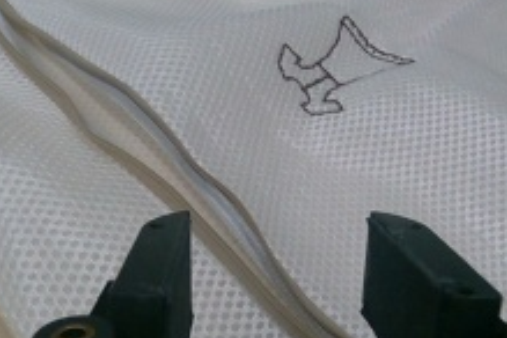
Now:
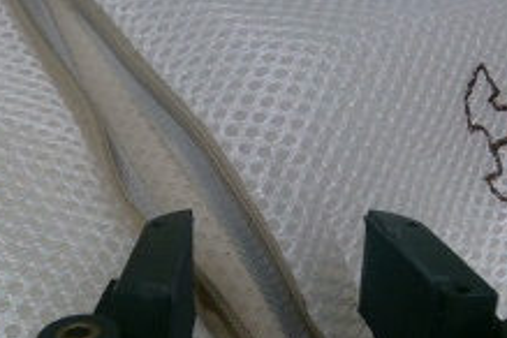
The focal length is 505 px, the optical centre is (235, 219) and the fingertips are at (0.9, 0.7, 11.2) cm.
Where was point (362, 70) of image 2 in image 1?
[216, 58]
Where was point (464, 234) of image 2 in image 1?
[288, 132]
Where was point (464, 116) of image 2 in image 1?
[279, 72]
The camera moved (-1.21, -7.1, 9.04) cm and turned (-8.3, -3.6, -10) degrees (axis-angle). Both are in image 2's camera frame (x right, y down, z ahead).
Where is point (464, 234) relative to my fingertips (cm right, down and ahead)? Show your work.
In image 1: (288, 132)
Lens distortion: small
Corrected for the turn = (288, 132) rotated by (8.3, 3.6, 10) degrees = (344, 67)
Shift in y = 67 − 234 = -167 px
Pixels from centre = 67 − 219 = -152 px
Depth = (focal length × move down − pixels from centre × move ahead) / shift = (505 × (-7.1) − (-152) × 9.04) / (-167) = (-3585.5 − (-1374.08)) / (-167) = -2211.42 / (-167) = 13.2 cm
Right of the camera = (x − centre x) × depth / focal length = (464 − 235) × 13.2 / 505 = 6.0 cm
Down from the camera = (y − centre y) × depth / focal length = (234 − 219) × 13.2 / 505 = 0.4 cm
From the fingertips = (right, down, depth) − fingertips = (6.0, 0.4, 13.2) − (0.9, 0.7, 11.2) = (5.1, -0.3, 2.0) cm
Between the fingers? no
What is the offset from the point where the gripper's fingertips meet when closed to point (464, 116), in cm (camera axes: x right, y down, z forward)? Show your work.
In image 1: (279, 72)
Lens distortion: small
Corrected for the turn = (279, 72) rotated by (8.3, 3.6, 10) degrees = (348, 1)
Shift in x = 348 − 464 = -116 px
Pixels from centre = 348 − 235 = 113 px
Depth = (focal length × move right − pixels from centre × move ahead) / shift = (505 × (-1.21) − 113 × 9.04) / (-116) = (-611.05 − 1021.52) / (-116) = -1632.57 / (-116) = 14.1 cm
Right of the camera = (x − centre x) × depth / focal length = (464 − 235) × 14.1 / 505 = 6.4 cm
Down from the camera = (y − centre y) × depth / focal length = (116 − 219) × 14.1 / 505 = -2.9 cm
From the fingertips = (right, down, depth) − fingertips = (6.4, -2.9, 14.1) − (0.9, 0.7, 11.2) = (5.5, -3.6, 2.9) cm
Between the fingers? no
